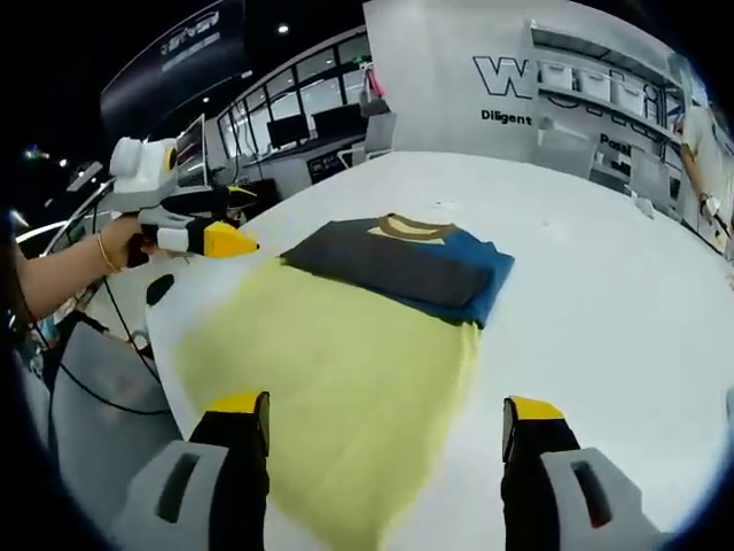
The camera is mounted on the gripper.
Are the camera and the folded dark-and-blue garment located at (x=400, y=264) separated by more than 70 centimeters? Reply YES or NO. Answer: NO
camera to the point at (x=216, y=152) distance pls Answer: 406.6 centimeters
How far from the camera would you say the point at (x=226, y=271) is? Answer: 41.1 centimeters
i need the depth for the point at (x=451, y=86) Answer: 178.9 centimeters
